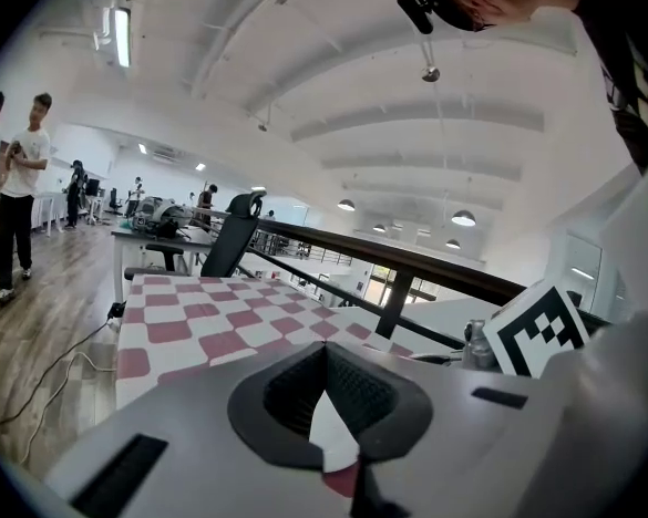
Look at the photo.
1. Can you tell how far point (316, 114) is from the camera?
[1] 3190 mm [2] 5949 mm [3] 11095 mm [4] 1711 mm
1
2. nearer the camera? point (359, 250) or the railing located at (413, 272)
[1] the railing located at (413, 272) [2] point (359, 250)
1
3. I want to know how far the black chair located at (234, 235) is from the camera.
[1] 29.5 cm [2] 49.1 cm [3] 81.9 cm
3
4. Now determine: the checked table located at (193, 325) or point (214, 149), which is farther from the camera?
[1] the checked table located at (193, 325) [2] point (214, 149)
2
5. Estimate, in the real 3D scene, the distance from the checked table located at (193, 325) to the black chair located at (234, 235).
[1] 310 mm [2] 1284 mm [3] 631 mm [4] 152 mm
3
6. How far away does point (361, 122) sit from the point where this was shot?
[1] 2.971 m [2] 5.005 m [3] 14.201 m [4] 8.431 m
1
